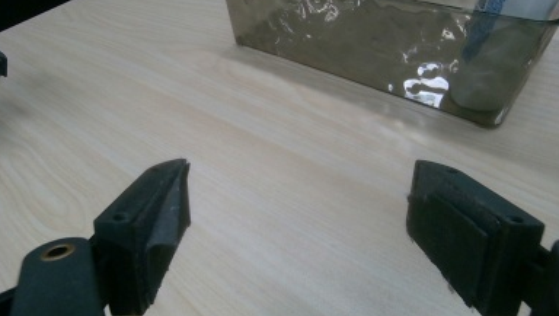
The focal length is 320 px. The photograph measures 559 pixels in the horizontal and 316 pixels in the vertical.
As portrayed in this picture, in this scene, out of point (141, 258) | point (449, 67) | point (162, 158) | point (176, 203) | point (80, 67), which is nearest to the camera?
point (141, 258)

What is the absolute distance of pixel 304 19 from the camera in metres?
0.256

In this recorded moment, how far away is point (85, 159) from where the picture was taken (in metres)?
0.248

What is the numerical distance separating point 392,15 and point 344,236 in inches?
5.75

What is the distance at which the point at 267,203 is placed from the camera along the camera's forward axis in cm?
20.3

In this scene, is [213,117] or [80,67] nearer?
[213,117]

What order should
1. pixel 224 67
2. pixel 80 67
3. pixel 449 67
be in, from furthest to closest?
pixel 80 67, pixel 224 67, pixel 449 67

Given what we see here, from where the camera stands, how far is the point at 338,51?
25.8 cm

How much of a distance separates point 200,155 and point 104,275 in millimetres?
178

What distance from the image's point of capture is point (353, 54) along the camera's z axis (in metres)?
0.250

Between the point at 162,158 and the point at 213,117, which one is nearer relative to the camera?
the point at 162,158

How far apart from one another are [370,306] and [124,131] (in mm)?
228

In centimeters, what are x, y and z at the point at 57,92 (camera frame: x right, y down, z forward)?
(-23.1, -6.8, 31.9)

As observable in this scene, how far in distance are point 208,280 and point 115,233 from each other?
0.122 metres

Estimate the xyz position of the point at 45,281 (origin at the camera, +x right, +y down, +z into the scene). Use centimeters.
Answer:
(-4.0, 2.1, 5.3)

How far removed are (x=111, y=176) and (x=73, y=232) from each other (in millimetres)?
46

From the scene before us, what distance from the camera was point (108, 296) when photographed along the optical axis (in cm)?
6.6

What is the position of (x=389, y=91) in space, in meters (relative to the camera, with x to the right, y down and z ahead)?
(0.086, -0.053, 0.251)

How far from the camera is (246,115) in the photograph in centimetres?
26.1

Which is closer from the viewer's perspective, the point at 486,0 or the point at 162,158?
the point at 486,0

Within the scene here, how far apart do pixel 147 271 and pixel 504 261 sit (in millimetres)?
76

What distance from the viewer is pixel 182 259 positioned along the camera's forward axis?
0.183 metres

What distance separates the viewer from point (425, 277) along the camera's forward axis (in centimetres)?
16.3
